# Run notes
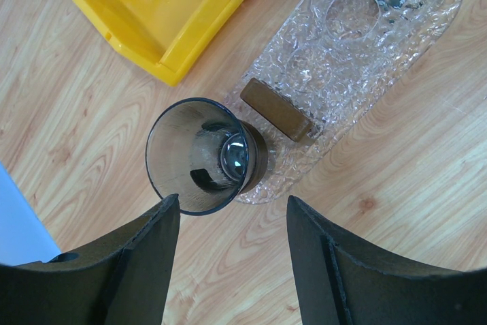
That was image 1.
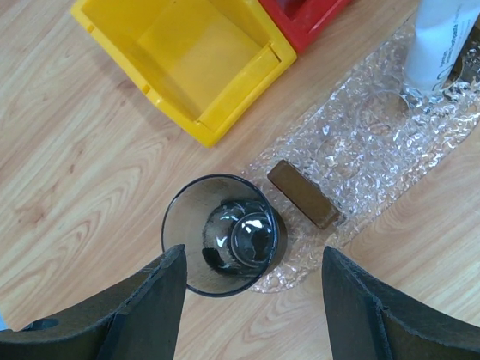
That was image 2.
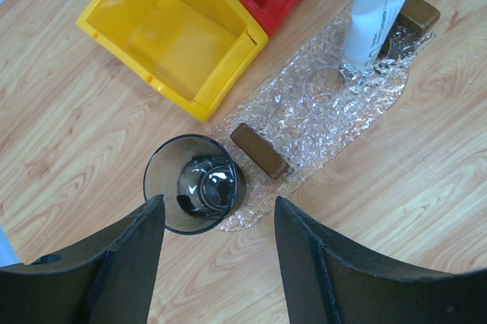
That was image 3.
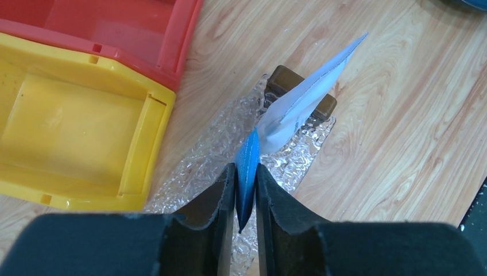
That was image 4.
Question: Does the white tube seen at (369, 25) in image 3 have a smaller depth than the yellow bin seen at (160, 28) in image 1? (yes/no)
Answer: Yes.

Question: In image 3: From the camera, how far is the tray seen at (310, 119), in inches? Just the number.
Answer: 13.1

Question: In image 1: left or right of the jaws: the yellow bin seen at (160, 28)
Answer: left

